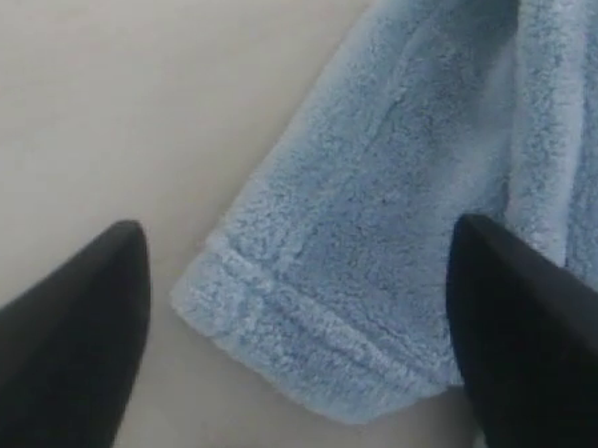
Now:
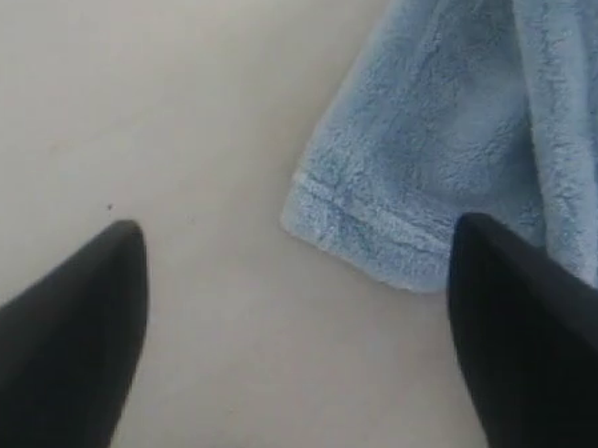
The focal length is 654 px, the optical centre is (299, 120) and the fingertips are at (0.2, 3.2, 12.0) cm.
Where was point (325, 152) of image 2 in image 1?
[262, 216]
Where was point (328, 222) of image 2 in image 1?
[240, 311]
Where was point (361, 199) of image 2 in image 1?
[295, 286]
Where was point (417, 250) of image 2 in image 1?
[354, 362]
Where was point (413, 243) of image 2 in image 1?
[350, 351]
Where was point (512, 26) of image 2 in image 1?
[488, 78]
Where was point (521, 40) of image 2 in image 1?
[520, 95]
